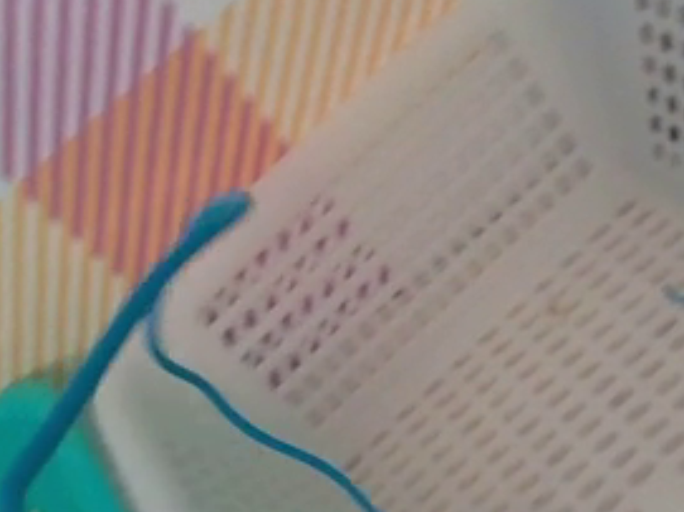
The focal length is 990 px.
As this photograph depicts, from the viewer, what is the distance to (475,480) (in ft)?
1.249

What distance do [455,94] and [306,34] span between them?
64mm

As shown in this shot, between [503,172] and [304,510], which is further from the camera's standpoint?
[503,172]

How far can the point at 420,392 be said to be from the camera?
16.54 inches

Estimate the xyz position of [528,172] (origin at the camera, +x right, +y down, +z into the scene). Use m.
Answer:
(0.079, -0.035, 0.424)

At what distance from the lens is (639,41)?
15.05 inches

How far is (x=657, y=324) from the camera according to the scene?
381 millimetres

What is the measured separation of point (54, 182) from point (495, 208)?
18.0 centimetres

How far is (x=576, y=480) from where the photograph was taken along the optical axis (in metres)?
0.360

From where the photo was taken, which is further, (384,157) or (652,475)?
(384,157)

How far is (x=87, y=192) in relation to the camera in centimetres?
38.3

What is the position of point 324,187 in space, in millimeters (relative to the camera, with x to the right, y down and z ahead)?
(-7, -26, 394)

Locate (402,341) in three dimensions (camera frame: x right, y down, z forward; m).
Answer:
(0.026, 0.038, 0.429)

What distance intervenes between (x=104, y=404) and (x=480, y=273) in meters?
0.169

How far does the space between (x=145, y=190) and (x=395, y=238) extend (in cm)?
10.3

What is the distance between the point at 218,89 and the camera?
380 mm

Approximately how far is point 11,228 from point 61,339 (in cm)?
5.9

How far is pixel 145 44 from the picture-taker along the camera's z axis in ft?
1.182

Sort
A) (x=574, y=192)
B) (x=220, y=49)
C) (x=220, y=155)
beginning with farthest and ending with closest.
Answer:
(x=574, y=192)
(x=220, y=155)
(x=220, y=49)

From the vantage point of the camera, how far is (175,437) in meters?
0.367

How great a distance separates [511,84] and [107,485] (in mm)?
221

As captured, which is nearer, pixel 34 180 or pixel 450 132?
pixel 34 180

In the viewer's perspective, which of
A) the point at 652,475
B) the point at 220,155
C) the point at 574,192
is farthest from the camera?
the point at 574,192
